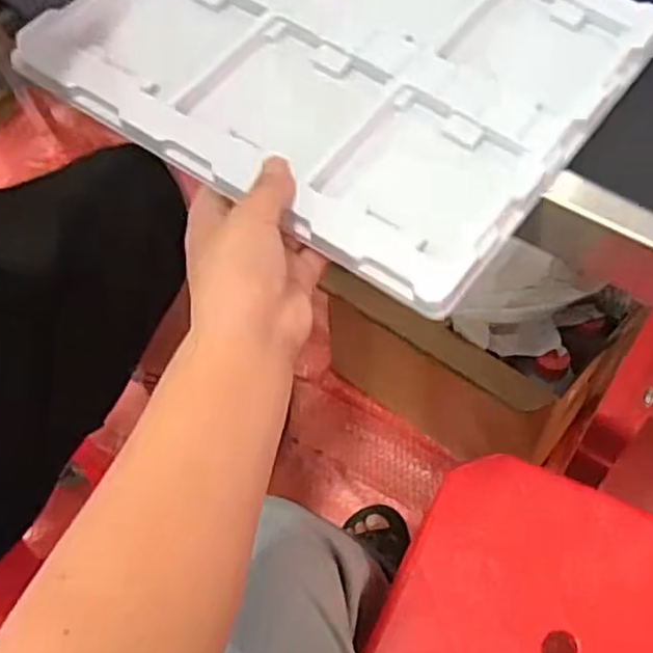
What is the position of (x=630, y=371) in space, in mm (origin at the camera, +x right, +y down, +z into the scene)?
(229, 33, 500)

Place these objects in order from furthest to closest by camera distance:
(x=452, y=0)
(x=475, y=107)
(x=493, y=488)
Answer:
(x=493, y=488)
(x=452, y=0)
(x=475, y=107)

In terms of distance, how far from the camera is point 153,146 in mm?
465

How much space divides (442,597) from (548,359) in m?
0.422

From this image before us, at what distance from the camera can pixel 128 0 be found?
52.8 centimetres

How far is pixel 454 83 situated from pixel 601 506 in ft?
1.223

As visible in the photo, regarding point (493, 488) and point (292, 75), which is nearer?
point (292, 75)

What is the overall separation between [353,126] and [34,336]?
0.364m

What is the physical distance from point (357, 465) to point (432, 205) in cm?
76.9

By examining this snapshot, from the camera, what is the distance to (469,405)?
968 mm

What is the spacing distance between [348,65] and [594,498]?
403mm

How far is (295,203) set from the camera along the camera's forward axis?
0.425 meters

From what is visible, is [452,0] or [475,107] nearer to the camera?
[475,107]

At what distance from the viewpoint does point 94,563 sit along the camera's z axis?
0.972 ft

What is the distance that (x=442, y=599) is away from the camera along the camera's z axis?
0.569 meters

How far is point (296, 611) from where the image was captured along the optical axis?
485 mm

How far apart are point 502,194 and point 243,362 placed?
183 mm

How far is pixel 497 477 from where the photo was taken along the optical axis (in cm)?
61.4

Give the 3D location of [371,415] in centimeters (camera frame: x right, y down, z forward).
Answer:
(7.9, 15.0, 115.0)

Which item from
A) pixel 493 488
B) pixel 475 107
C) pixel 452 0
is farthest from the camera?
pixel 493 488

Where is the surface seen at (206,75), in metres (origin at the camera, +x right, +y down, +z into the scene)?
(-0.066, -0.147, 0.491)

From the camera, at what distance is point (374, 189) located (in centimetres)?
43.5
